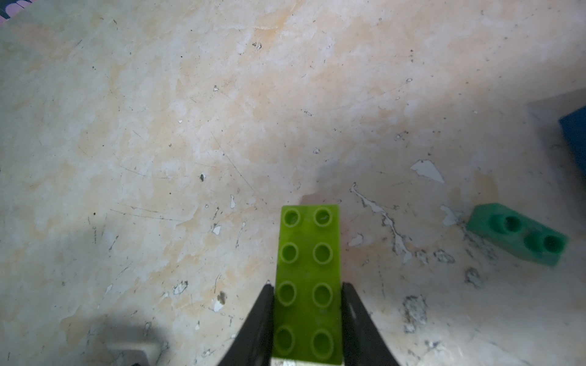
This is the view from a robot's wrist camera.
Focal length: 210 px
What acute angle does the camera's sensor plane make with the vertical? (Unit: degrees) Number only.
70

